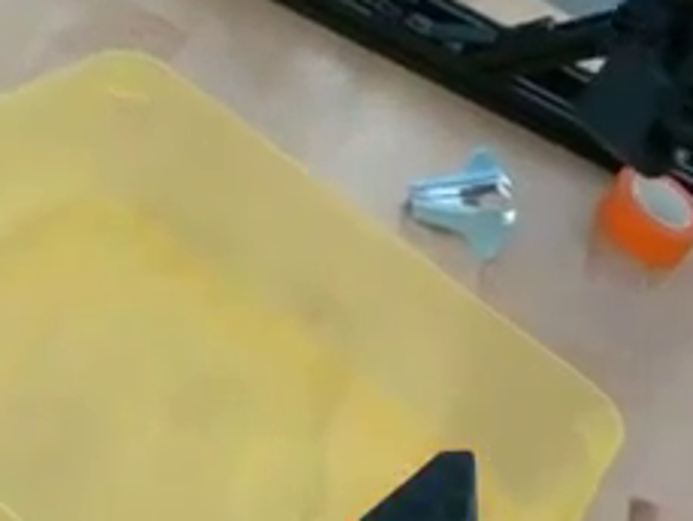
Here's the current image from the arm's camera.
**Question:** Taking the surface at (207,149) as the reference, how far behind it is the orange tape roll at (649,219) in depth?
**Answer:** approximately 13.8 centimetres

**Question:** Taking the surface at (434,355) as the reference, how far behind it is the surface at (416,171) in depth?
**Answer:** approximately 13.7 centimetres

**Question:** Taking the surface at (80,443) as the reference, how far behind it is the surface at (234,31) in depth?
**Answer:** approximately 21.2 centimetres

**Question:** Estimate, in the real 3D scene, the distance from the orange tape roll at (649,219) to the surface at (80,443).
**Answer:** approximately 34.8 centimetres

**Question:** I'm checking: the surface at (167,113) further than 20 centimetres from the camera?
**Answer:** yes

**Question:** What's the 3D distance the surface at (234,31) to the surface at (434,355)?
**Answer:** approximately 25.5 centimetres

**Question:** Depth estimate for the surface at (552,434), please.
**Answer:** approximately 39.5 centimetres

